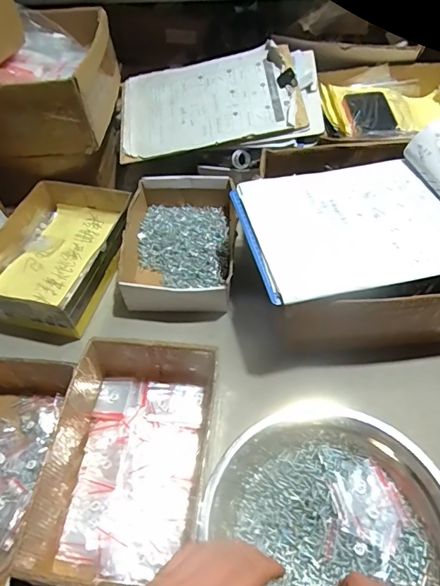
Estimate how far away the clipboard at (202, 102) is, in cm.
78.7
